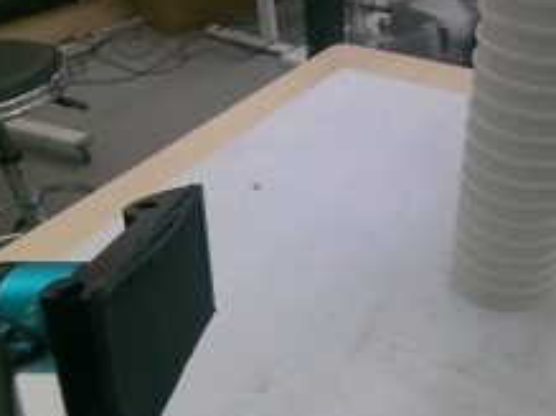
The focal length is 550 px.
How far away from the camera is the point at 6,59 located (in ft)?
3.678

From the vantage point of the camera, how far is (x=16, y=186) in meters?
1.224

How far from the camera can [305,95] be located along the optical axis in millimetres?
645

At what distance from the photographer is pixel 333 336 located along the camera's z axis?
0.358 meters

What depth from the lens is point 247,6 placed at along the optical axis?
2.702 metres

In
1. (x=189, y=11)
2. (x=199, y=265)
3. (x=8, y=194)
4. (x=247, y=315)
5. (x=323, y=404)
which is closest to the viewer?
(x=199, y=265)

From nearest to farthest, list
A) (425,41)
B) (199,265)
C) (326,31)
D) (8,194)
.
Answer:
(199,265)
(326,31)
(8,194)
(425,41)

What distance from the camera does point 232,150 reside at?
558 millimetres

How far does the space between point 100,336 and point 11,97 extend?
1072 millimetres

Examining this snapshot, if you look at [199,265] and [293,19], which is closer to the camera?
[199,265]

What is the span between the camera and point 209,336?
0.373 m

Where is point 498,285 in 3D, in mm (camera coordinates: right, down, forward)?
(145, 51, 345)

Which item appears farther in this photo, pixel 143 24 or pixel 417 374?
pixel 143 24

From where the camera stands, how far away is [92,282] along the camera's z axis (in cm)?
7.0

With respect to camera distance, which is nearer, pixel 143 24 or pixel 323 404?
pixel 323 404

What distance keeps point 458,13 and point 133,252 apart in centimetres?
205.8

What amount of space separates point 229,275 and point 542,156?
0.236m

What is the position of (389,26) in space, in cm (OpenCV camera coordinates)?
(45.5, -73.8, 219.8)

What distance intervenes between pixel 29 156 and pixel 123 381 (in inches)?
76.54

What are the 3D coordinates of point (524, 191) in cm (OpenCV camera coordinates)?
(14.1, -1.0, 29.9)

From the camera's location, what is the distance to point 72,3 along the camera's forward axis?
2643mm

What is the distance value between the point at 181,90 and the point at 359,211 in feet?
5.895

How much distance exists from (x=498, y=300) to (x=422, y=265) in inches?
2.58
